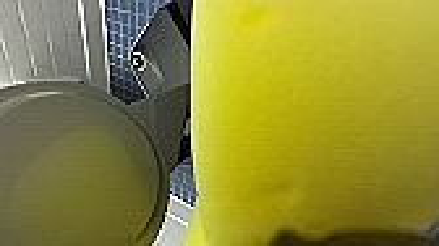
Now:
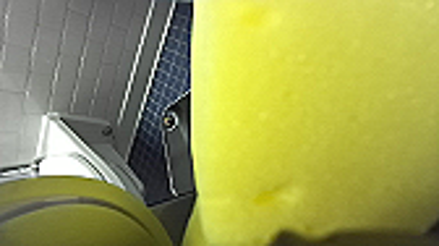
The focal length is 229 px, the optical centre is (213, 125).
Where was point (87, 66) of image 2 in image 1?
[31, 24]
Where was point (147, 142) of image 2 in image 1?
[124, 87]
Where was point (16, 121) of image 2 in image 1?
out of view
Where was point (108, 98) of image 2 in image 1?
[68, 53]
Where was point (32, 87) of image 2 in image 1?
out of view
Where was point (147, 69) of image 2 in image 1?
[95, 11]
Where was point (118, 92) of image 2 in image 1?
[76, 44]
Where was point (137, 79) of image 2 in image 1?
[89, 25]
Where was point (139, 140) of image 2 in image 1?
[116, 87]
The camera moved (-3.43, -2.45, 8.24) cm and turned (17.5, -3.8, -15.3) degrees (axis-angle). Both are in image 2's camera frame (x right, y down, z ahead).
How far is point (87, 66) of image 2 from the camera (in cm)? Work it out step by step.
In image 1: (31, 24)
Lens distortion: small
Without the rotation = (31, 24) rotated by (-17.5, 3.8, 15.3) degrees = (90, 66)
Disparity in x = 90 − 87 = 3 px, too small to triangulate
Depth ≈ 93.1 cm
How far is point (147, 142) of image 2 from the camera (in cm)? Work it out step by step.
In image 1: (124, 87)
Lens distortion: small
Without the rotation = (124, 87) rotated by (-17.5, 3.8, 15.3) degrees = (146, 137)
Disparity in y = 137 − 142 = -5 px, too small to triangulate
Depth ≈ 116.5 cm
